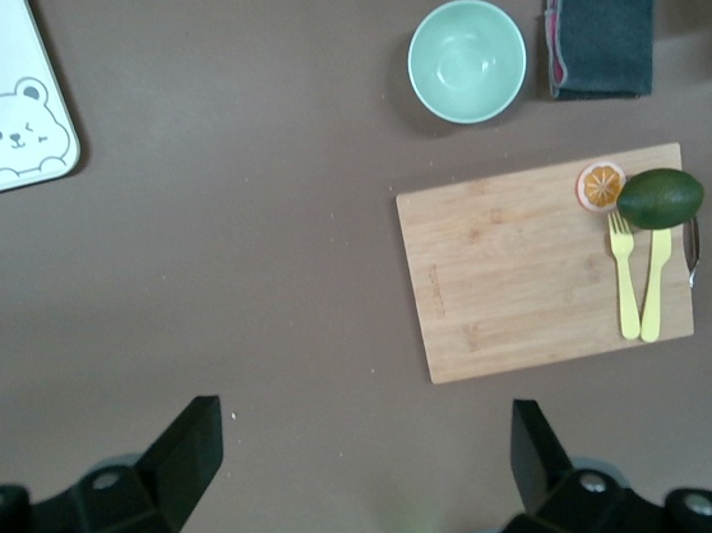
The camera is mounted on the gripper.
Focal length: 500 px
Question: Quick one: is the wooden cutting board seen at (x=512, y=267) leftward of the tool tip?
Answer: nope

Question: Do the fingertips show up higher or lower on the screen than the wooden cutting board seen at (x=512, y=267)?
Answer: lower

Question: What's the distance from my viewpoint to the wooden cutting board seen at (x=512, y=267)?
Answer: 58.5 cm

